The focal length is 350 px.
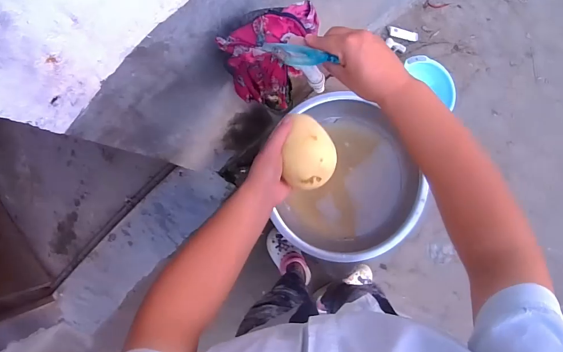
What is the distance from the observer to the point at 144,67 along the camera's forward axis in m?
0.43

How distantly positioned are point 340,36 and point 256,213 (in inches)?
9.44

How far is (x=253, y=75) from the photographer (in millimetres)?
520

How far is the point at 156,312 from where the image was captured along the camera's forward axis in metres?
0.34

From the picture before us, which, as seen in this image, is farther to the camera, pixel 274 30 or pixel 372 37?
pixel 274 30

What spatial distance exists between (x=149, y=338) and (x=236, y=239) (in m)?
0.16

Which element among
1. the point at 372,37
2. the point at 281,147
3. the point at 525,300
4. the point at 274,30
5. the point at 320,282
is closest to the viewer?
the point at 525,300

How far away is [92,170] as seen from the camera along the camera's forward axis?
1350 mm

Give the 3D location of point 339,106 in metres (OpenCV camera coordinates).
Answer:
(0.144, -0.171, 0.851)

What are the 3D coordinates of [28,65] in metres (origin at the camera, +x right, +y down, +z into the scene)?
(-0.244, -0.104, 0.260)

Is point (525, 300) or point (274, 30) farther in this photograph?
point (274, 30)

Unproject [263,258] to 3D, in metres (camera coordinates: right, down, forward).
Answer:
(-0.070, 0.320, 1.325)

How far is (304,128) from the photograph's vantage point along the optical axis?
1.609 ft

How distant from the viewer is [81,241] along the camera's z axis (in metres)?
1.34

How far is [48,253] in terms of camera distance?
1329mm

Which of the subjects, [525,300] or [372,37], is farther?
[372,37]

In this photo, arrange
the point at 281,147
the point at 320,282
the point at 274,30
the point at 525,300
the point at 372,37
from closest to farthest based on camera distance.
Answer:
the point at 525,300 < the point at 372,37 < the point at 274,30 < the point at 281,147 < the point at 320,282

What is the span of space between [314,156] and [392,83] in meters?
0.17

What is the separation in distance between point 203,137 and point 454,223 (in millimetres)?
668

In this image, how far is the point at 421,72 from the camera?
48.26 inches

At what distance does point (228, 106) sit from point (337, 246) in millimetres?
441

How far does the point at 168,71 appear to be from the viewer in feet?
1.60

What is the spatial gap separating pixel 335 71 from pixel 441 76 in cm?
103.9
